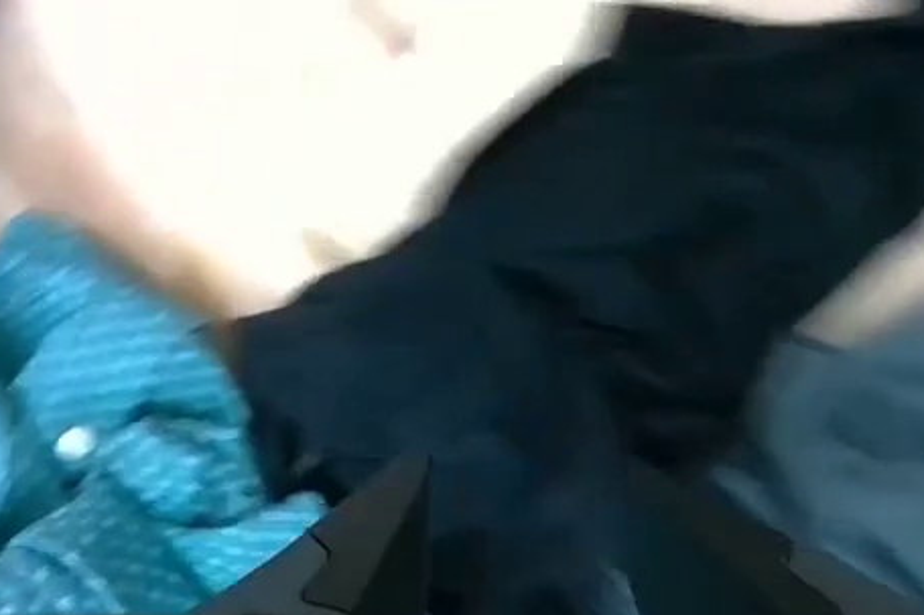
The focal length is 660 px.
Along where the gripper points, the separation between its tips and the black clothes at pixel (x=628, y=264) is 9.5 cm.
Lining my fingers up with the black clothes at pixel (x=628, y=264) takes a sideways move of 3.6 cm to the right.
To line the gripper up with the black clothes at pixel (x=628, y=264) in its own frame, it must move 1.7 cm up.
